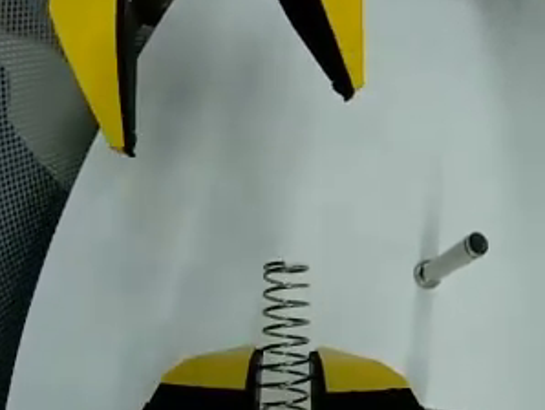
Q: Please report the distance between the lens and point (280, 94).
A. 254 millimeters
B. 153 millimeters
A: A. 254 millimeters
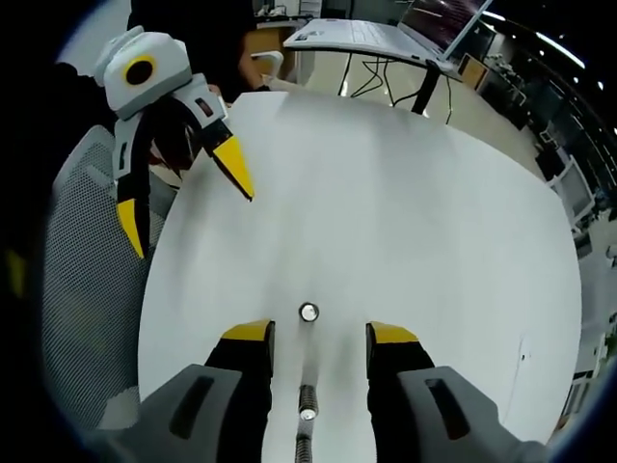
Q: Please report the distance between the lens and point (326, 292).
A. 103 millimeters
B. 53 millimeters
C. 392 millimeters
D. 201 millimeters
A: D. 201 millimeters
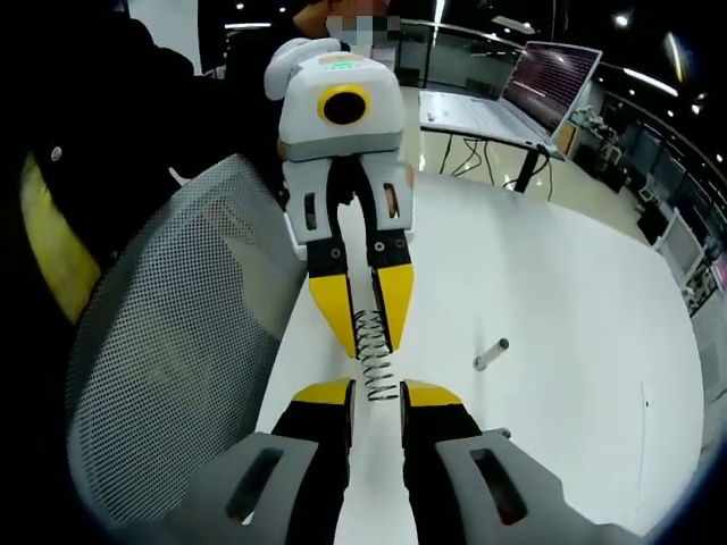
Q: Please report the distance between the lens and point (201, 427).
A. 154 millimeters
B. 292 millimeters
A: A. 154 millimeters
